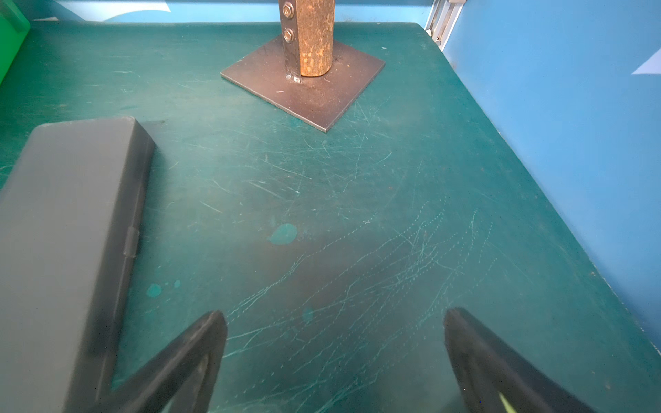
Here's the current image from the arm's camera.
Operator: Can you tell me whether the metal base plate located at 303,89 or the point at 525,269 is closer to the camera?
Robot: point at 525,269
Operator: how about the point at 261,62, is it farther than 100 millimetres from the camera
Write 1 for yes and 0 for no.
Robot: 1
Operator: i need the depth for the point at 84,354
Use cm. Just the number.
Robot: 11.0
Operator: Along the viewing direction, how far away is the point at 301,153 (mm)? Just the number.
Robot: 215
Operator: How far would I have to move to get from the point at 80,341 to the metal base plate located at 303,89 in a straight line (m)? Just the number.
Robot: 0.248
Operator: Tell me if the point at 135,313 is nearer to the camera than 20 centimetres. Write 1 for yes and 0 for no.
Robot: 1
